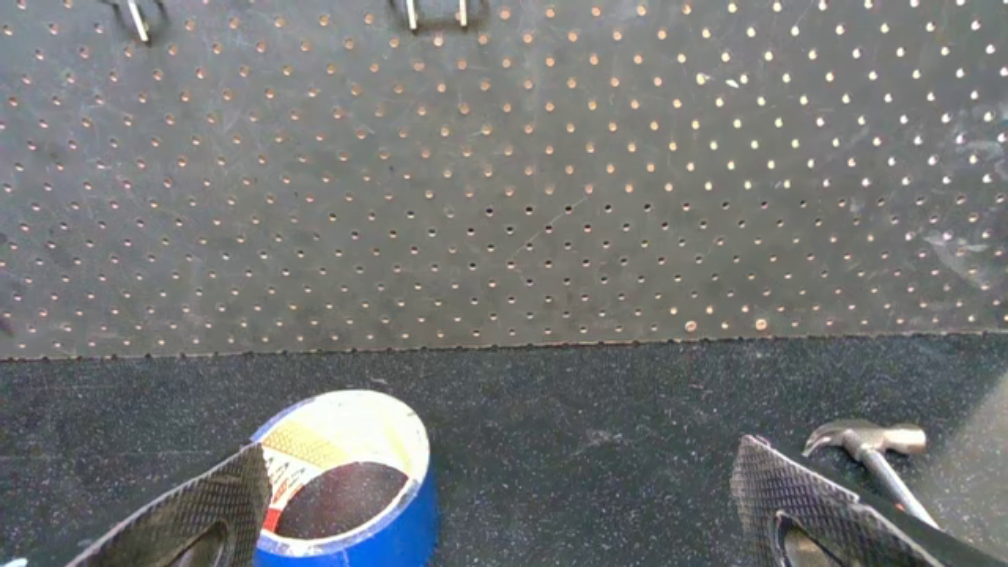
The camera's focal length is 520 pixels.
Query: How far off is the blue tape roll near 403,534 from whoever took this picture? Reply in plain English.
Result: It's roughly 22 cm from the lens.
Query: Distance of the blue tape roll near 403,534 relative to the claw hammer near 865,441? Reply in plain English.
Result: Around 24 cm.
